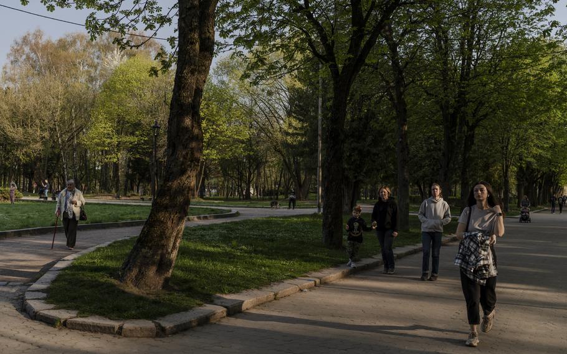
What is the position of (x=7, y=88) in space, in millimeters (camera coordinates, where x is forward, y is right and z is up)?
(44906, -24868, 8008)

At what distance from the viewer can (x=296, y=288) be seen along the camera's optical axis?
27.0ft

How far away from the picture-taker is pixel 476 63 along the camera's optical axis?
73.1 ft

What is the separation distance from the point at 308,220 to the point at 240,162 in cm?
4229

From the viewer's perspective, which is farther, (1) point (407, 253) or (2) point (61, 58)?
(2) point (61, 58)

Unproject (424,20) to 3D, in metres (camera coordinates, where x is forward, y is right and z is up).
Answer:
(13.62, 3.84, 4.29)

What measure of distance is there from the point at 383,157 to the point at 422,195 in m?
29.9

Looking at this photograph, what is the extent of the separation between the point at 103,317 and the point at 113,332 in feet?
1.17

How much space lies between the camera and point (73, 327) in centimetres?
563

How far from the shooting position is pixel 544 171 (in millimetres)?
53562

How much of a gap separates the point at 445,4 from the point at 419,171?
3013 cm

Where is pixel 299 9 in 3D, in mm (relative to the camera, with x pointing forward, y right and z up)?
(12711, 406, 4287)

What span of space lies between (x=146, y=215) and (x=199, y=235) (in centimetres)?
1009

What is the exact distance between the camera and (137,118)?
150 ft

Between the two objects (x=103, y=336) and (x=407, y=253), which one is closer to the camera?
(x=103, y=336)

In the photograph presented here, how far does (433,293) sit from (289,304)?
8.61 ft

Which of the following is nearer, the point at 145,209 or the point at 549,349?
the point at 549,349

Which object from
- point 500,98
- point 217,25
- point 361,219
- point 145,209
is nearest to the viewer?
point 361,219

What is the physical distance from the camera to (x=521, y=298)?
7938mm

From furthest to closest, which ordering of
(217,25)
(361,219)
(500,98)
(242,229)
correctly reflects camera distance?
(500,98) > (242,229) > (217,25) > (361,219)

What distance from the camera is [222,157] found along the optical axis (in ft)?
174

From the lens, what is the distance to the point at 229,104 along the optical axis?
48844 mm

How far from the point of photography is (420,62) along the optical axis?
1977cm
